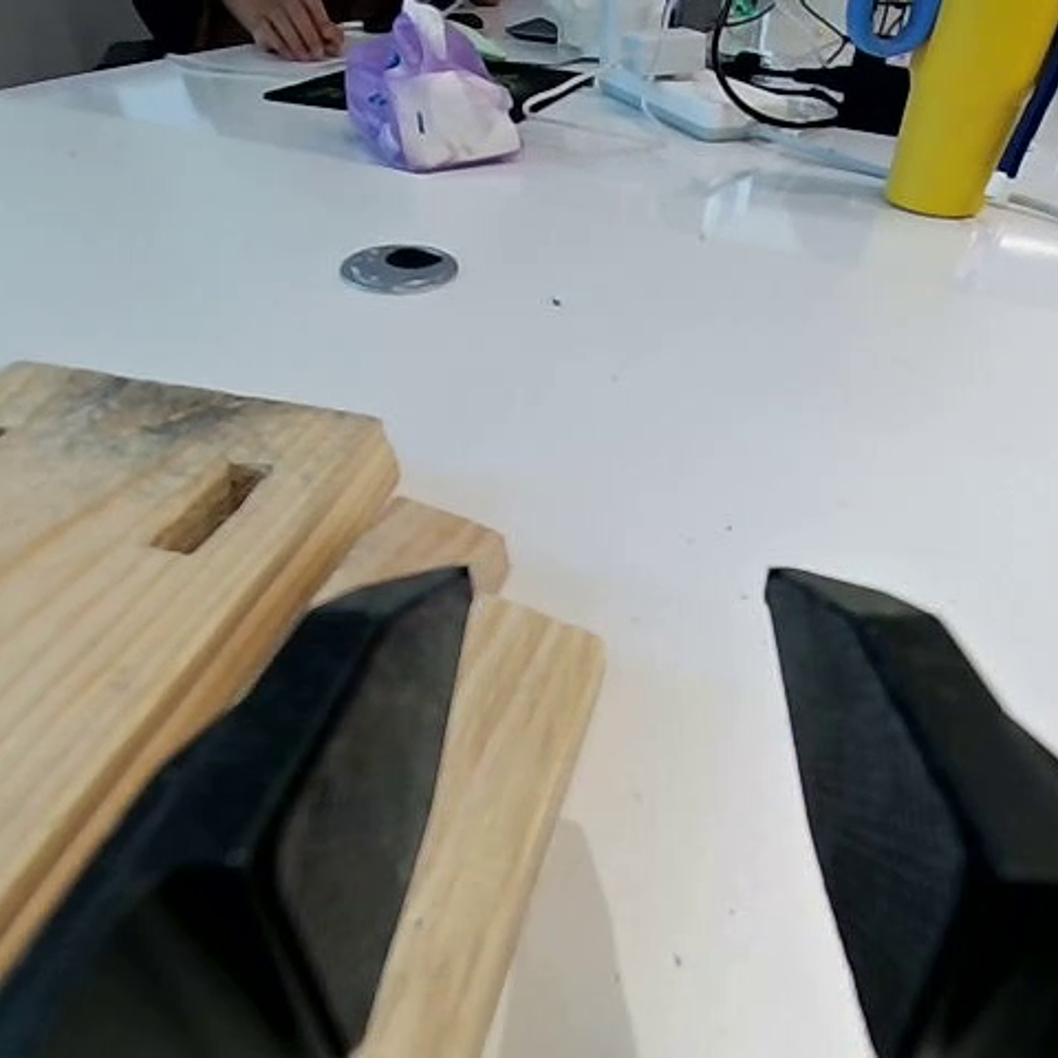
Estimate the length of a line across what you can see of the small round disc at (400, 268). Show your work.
Physical span ≈ 5.9 cm
Edge pixels: (340, 268), (457, 268)
Span in pixels = 457 − 340 = 117 px
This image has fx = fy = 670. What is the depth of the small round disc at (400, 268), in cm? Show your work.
Distance from the camera = focal length × physical span ÷ span in pixels = 670 × 5.9 ÷ 117 = 33.8 cm
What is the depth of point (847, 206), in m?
0.469
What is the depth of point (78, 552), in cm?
16.4
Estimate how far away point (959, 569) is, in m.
0.210
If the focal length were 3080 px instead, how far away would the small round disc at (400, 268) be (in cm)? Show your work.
Distance from the camera = focal length × physical span ÷ span in pixels = 3080 × 5.9 ÷ 117 = 155.3 cm
